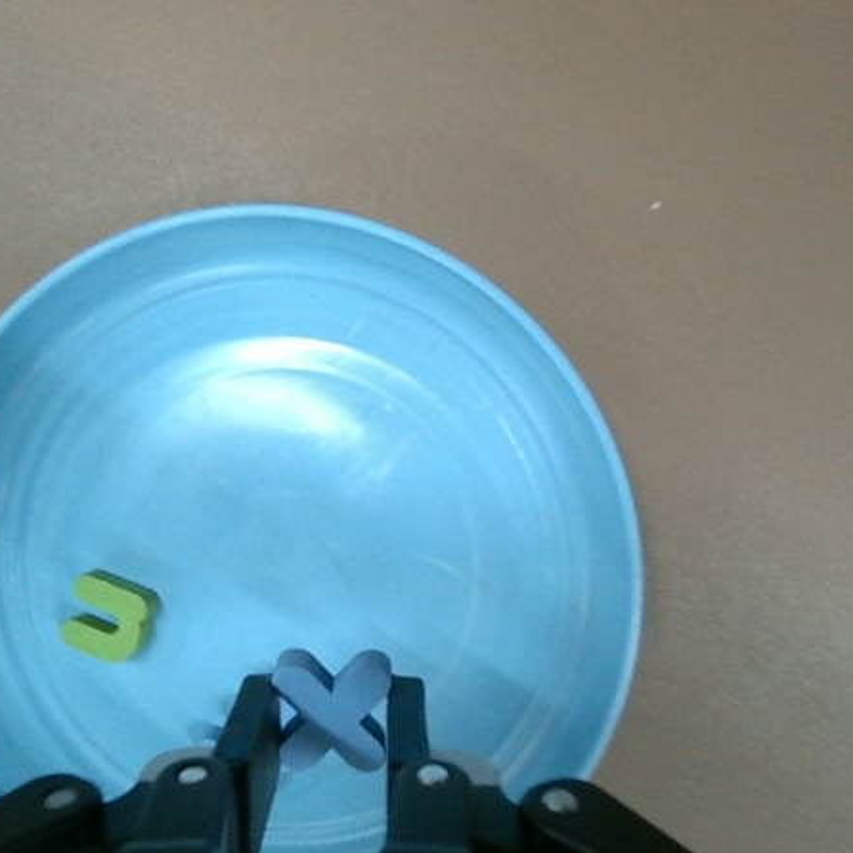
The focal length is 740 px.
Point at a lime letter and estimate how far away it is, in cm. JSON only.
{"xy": [140, 620], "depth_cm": 21.2}
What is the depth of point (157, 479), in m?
0.22
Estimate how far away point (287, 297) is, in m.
0.20
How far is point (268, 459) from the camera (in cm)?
21.3
